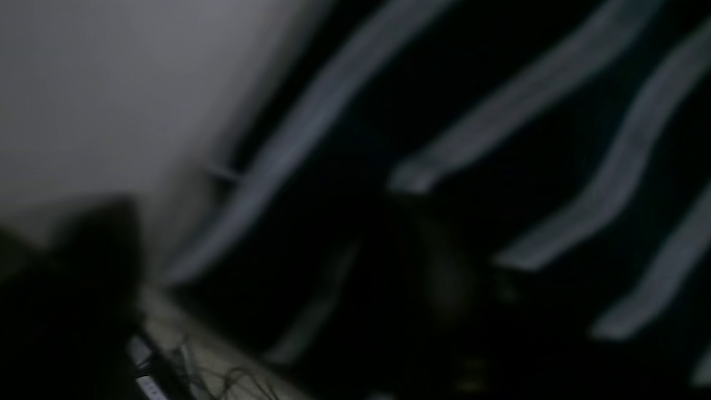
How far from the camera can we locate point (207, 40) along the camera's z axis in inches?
4.21

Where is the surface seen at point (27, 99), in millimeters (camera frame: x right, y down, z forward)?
(-61, -19, 99)

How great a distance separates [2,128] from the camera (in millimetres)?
98

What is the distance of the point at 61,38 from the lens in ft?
0.330

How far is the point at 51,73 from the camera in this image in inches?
3.95

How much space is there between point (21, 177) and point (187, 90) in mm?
35

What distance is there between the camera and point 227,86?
0.107 metres

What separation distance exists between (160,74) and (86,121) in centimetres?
1.6

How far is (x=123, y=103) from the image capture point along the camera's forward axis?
0.104 meters

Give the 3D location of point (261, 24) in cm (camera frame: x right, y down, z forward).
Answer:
(-1.8, -3.3, 10.9)

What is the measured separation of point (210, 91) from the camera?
107 millimetres

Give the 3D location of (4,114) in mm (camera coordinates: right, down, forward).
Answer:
(-65, -16, 99)

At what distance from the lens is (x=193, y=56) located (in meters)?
0.106

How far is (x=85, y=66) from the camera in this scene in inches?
4.01
